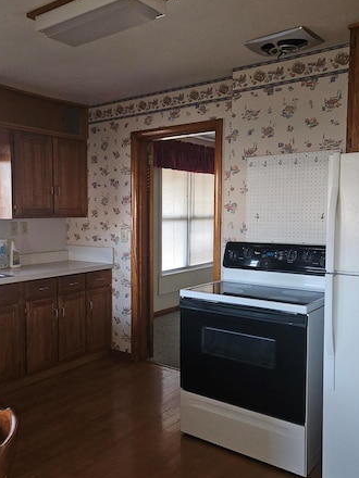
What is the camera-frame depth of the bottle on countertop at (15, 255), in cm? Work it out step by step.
Edge pixels: (13, 239), (15, 267)
Real size parallel to the image plane ≈ 24.3 cm
Size in pixels = √((15 - 13)² + (267 - 239)²) = 28 px
Focal length ≈ 450 px
Depth = focal length × real size / size in pixels = 450 × 24.3 / 28 = 390.5 cm
